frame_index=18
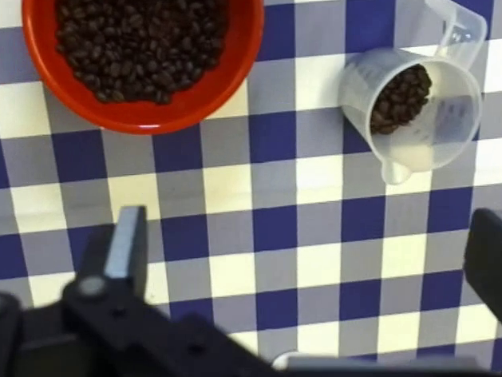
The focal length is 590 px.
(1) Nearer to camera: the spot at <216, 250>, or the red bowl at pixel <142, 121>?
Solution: The red bowl at pixel <142, 121>
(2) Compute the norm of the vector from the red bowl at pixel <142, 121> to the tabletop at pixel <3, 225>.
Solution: Approximately 0.169 metres
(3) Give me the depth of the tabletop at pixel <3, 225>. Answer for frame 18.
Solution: Approximately 0.485 metres
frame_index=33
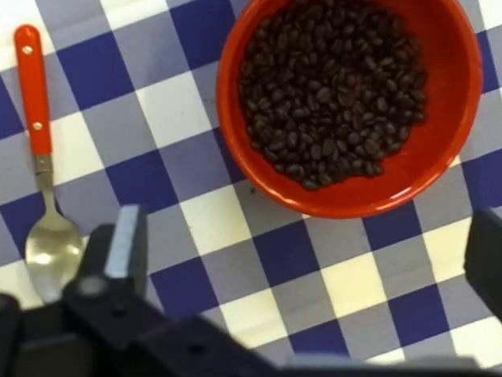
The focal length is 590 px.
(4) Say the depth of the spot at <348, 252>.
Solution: Approximately 0.454 metres
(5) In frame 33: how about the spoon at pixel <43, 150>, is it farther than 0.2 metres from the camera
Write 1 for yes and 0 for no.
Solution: 1
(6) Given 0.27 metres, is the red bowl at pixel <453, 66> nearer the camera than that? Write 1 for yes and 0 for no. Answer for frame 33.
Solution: 0
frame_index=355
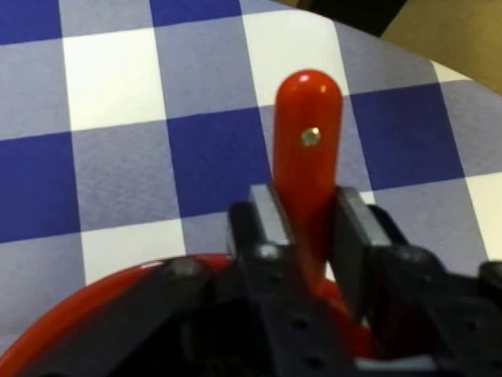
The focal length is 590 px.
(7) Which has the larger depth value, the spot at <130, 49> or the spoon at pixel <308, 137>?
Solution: The spot at <130, 49>
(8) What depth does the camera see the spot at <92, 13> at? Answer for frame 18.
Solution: Approximately 0.413 metres
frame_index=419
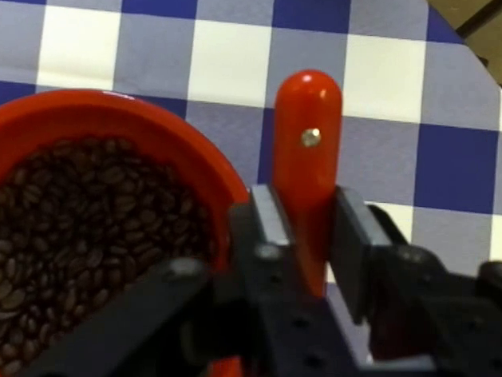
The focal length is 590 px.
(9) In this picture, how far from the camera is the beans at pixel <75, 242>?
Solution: Approximately 0.292 metres
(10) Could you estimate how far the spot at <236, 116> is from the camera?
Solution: Approximately 0.311 metres
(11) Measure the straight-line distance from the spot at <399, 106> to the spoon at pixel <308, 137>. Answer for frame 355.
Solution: Approximately 0.121 metres
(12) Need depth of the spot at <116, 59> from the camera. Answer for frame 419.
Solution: Approximately 0.306 metres
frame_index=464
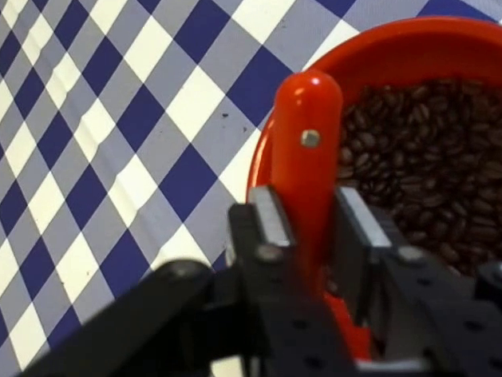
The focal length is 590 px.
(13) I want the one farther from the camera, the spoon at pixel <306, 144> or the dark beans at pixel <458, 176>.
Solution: The dark beans
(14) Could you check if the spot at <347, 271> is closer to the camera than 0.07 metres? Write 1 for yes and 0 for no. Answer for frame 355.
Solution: 0
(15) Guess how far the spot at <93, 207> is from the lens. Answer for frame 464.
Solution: Approximately 0.490 metres
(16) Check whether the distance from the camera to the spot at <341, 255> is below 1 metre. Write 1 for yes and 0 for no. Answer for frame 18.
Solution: 1
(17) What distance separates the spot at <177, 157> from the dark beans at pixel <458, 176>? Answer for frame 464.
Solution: Approximately 0.210 metres
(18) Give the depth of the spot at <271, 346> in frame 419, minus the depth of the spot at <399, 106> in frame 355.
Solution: -0.168 metres
